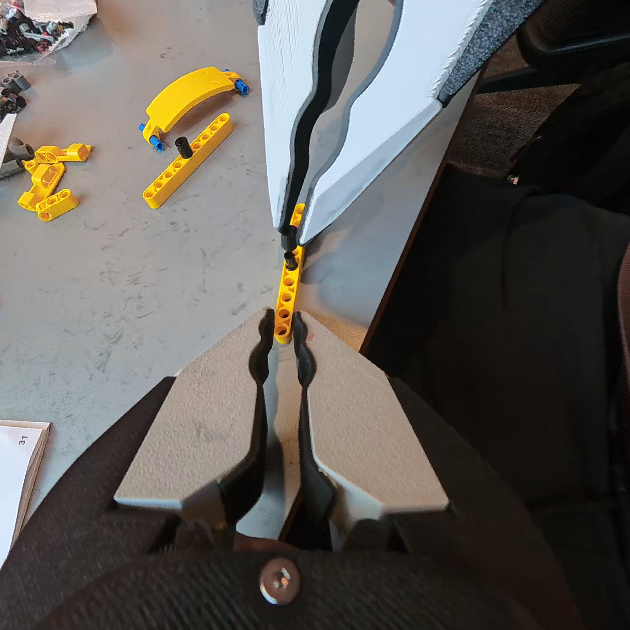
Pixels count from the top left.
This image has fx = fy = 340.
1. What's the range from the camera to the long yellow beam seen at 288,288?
6.1 inches, roughly.
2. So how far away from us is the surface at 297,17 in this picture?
It's roughly 4.4 inches from the lens.
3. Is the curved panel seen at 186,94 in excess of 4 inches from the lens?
yes
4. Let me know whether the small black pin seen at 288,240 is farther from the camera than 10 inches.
no
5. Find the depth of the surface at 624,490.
Around 7.2 inches.
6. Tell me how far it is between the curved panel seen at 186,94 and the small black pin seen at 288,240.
5.1 inches or so.
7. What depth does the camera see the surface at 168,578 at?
1.7 inches or so.
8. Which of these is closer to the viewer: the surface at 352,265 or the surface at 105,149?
Should be the surface at 352,265.
